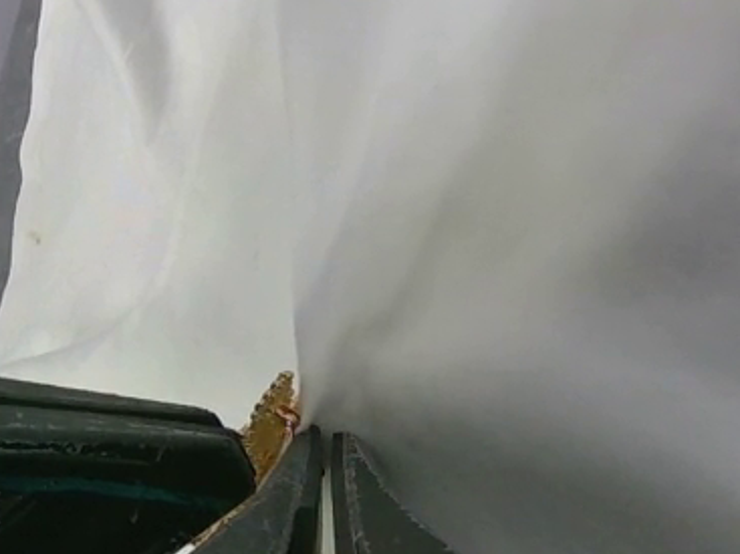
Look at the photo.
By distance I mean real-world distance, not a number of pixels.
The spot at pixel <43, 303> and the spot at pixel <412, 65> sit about 18.8 cm from each other.
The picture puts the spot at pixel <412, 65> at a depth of 15.2 cm.
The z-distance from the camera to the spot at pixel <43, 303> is 28.2 cm.
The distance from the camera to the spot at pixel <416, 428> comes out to 13.6 cm.
